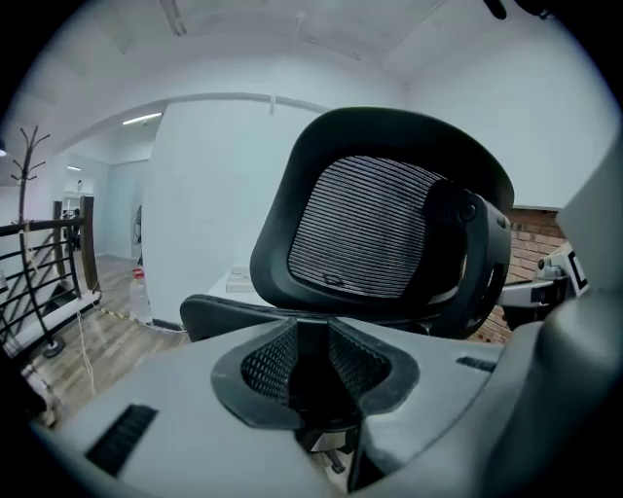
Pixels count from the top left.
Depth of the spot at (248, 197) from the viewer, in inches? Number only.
40.8

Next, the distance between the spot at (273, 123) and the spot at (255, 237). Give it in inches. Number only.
37.4

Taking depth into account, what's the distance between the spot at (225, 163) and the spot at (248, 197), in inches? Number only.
13.1

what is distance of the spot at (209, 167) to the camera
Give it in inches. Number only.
35.9

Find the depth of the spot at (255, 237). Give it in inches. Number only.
43.5

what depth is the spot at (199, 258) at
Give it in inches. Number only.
40.0

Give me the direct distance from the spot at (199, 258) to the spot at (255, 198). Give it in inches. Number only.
26.3

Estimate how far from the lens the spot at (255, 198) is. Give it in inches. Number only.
41.3

